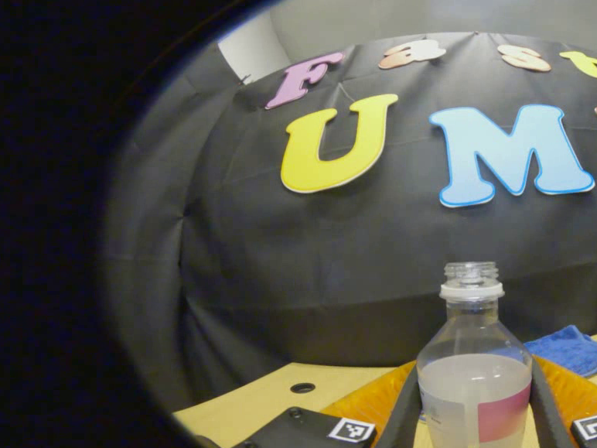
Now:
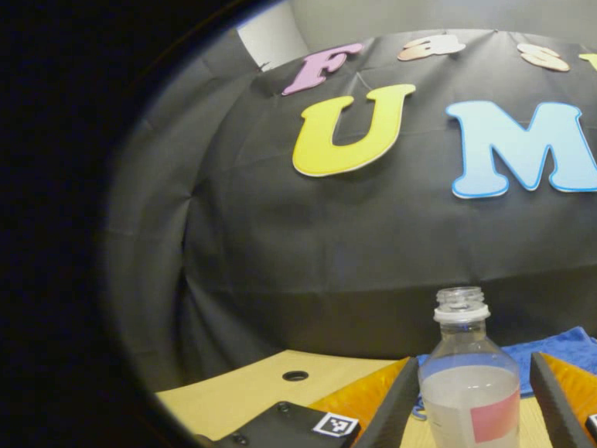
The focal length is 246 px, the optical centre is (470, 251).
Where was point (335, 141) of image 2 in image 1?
[321, 156]
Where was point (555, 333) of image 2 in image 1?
[549, 332]
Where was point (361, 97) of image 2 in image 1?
[344, 109]
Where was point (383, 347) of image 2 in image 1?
[387, 355]
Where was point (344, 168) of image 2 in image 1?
[332, 183]
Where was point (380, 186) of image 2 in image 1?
[369, 199]
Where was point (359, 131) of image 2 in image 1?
[345, 144]
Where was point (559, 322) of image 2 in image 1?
[551, 322]
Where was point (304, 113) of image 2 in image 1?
[288, 127]
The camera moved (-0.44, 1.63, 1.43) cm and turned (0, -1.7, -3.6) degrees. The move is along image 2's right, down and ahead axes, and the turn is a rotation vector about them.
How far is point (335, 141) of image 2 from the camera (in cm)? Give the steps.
Same point in image 1: (321, 156)
Lens distortion: too large to triangulate
Estimated depth ≈ 50.0 cm
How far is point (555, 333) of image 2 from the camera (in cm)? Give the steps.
Same point in image 1: (549, 332)
Lens distortion: too large to triangulate
Estimated depth ≈ 48.8 cm
